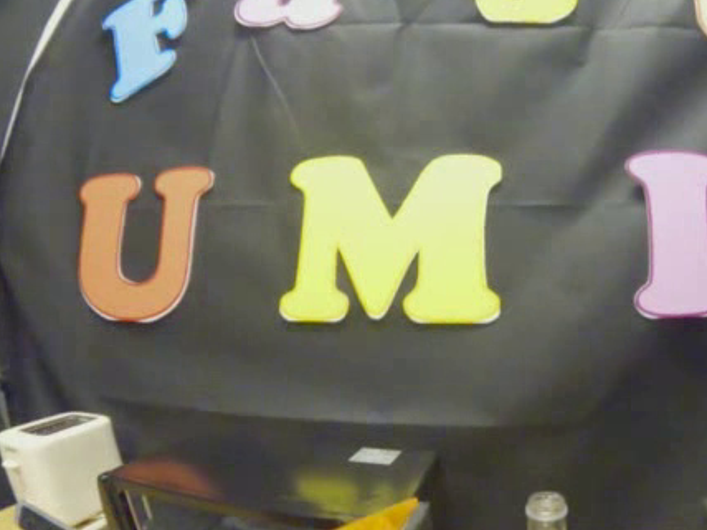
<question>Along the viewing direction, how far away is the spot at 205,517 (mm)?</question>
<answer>Depth: 624 mm.</answer>
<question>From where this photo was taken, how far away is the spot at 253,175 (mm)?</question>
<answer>About 940 mm from the camera.</answer>
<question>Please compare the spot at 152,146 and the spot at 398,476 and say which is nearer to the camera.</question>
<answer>The spot at 398,476 is the nearer one.</answer>
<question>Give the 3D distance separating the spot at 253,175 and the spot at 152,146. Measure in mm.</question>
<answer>Roughly 234 mm.</answer>
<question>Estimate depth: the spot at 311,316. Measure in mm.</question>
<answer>The camera is 871 mm from the spot at 311,316.</answer>
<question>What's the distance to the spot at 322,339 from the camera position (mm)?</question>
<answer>The depth is 862 mm.</answer>
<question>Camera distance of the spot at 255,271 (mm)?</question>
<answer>The depth is 905 mm.</answer>
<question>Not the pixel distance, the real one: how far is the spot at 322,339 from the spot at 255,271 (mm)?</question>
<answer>Roughly 176 mm.</answer>
